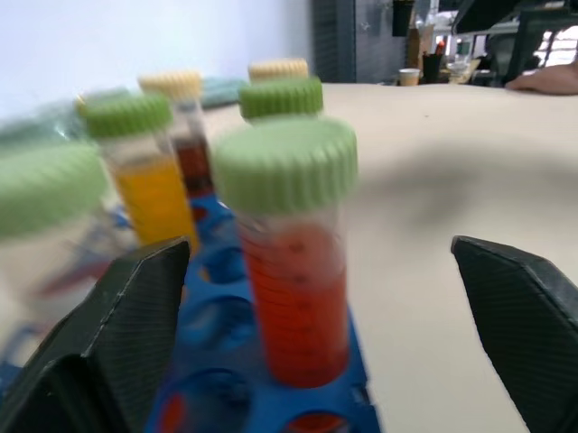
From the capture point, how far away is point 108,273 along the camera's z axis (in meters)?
0.075

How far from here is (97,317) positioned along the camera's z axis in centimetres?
6.1

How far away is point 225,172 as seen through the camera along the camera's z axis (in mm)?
74

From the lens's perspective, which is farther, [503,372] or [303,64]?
[303,64]

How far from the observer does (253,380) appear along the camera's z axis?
0.109 meters

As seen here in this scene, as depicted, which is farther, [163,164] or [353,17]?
[353,17]

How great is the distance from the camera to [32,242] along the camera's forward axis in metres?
0.078

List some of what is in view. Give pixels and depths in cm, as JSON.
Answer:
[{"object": "red tube", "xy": [294, 298], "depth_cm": 9.1}]

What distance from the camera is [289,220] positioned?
3.16 inches

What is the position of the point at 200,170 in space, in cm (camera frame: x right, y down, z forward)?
(-5.5, -3.1, 22.5)

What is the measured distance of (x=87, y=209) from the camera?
8.4 centimetres

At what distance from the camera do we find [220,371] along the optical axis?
0.376ft

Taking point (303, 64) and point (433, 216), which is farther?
point (433, 216)

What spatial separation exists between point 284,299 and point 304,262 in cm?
1.2

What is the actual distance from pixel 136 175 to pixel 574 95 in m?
0.644

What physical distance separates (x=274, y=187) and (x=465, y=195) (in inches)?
9.81

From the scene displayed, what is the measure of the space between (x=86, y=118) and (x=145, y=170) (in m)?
0.029

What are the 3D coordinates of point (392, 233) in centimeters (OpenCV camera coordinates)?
(7.1, 0.9, 24.0)
